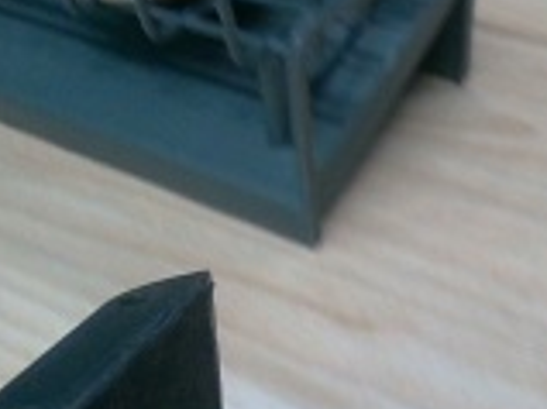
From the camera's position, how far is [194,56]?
238 mm

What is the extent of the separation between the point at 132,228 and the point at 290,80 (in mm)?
68

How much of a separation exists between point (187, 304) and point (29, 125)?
0.185m

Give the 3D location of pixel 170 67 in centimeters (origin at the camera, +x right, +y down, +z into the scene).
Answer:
(-2.8, -4.0, 23.8)

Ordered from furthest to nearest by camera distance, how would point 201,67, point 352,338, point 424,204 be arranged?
point 201,67
point 424,204
point 352,338

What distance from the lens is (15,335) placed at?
196mm

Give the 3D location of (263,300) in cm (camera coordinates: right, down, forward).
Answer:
(-0.2, 2.4, 19.2)

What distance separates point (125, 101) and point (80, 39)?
0.112ft

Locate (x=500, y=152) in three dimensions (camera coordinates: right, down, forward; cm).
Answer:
(6.9, -1.6, 22.4)

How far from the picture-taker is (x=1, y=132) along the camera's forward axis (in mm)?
265

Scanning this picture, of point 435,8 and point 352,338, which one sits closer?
point 352,338

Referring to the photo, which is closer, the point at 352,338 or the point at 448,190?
the point at 352,338

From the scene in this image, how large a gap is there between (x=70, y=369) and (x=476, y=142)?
0.588ft

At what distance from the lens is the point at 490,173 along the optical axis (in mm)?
217

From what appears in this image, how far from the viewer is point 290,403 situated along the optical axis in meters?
0.167

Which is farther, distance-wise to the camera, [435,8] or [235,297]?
[435,8]

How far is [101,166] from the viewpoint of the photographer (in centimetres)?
24.4

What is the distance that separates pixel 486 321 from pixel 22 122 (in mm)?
160

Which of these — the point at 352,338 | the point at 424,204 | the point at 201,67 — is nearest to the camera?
the point at 352,338

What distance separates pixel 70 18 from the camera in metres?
0.264

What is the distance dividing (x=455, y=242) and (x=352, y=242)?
0.028 meters

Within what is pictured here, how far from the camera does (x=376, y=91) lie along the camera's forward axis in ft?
0.687

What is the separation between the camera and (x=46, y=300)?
0.668 feet
